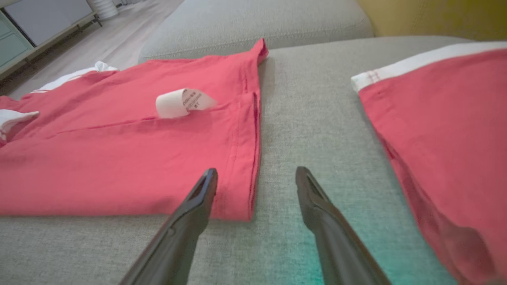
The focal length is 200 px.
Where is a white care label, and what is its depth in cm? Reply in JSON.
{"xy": [184, 102], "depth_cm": 15.2}
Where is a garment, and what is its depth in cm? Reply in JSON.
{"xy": [119, 158], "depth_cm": 15.1}
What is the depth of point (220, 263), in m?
0.10
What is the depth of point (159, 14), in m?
2.09
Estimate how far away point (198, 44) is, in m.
0.41
